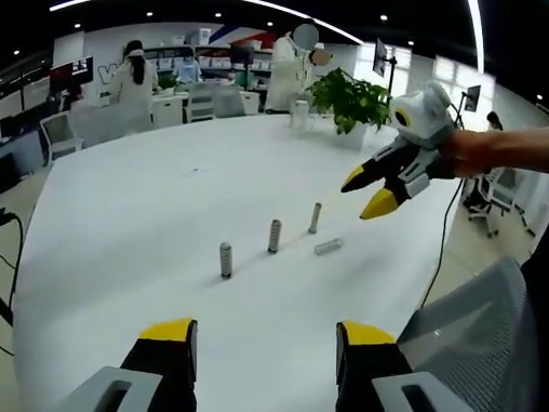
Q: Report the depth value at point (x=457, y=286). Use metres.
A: approximately 1.317 metres
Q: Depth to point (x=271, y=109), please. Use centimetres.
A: approximately 159.0 centimetres
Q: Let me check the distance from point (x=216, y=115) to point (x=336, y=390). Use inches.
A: approximately 112.6 inches
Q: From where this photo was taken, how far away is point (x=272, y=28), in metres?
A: approximately 4.938 metres
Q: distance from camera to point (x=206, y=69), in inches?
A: approximately 184.8 inches
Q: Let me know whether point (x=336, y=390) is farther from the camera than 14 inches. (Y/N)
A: N
